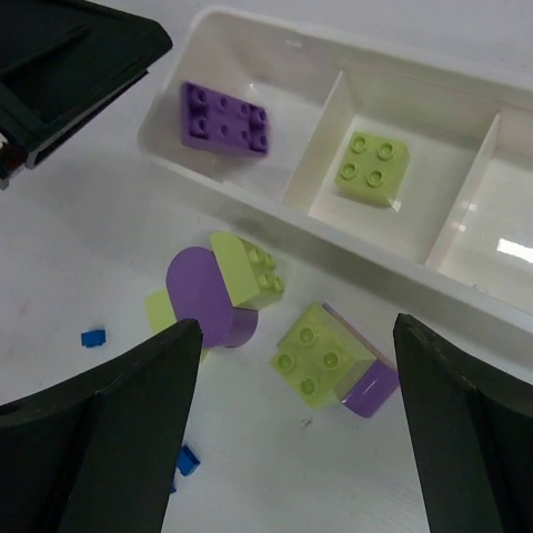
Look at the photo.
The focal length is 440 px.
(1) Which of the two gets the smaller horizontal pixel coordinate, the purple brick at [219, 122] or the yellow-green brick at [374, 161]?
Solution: the purple brick
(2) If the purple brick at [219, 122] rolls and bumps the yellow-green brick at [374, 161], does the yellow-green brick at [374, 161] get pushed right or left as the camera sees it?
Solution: right
